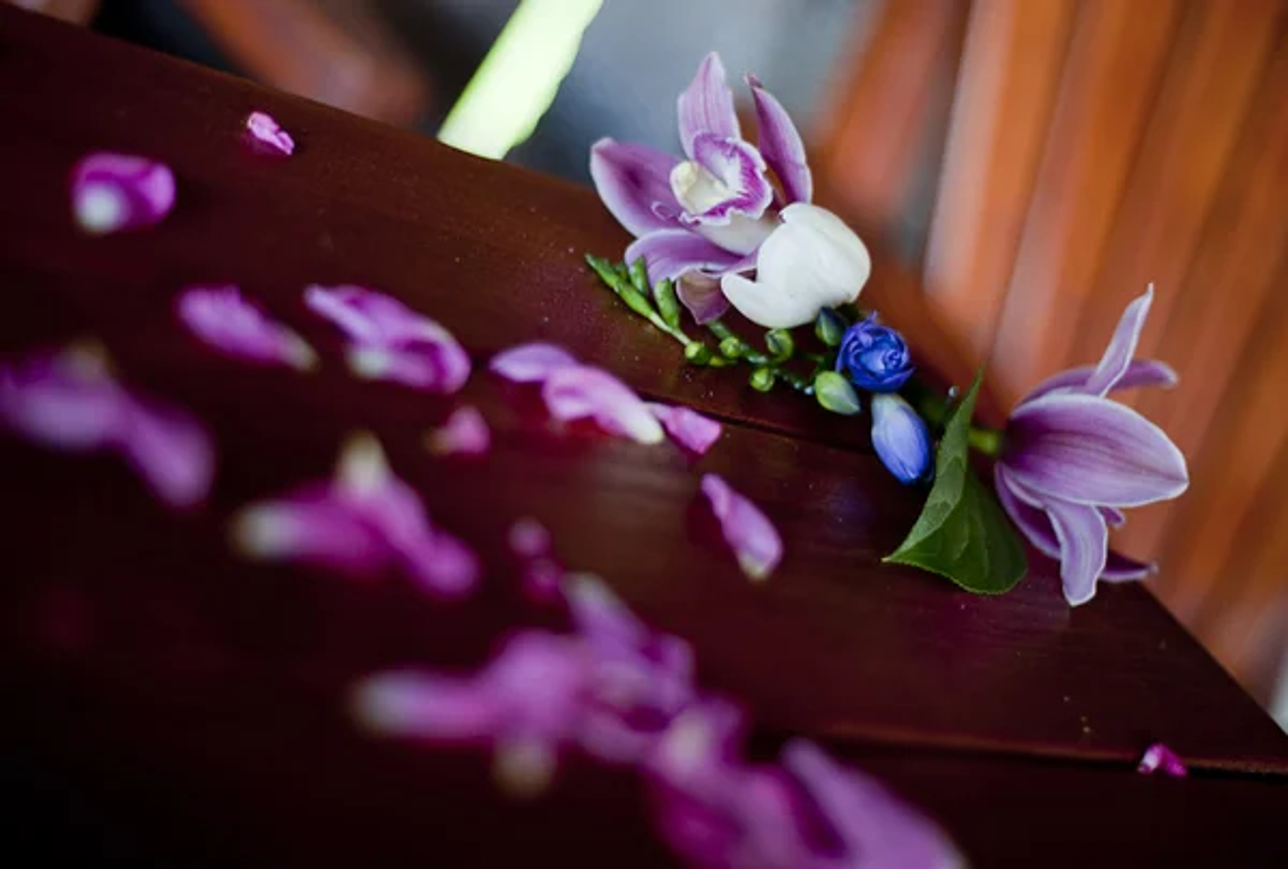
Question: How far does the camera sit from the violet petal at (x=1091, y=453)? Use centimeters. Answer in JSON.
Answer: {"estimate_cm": 49.8}

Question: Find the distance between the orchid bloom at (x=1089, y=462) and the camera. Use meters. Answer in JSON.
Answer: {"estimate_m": 0.498}

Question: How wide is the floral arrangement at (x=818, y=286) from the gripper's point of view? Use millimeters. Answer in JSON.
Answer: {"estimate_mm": 107}

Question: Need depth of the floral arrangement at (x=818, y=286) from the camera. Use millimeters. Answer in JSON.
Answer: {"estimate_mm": 531}

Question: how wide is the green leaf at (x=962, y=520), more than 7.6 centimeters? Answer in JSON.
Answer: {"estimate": false}

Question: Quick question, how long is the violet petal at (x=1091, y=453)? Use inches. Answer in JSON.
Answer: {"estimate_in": 2.2}

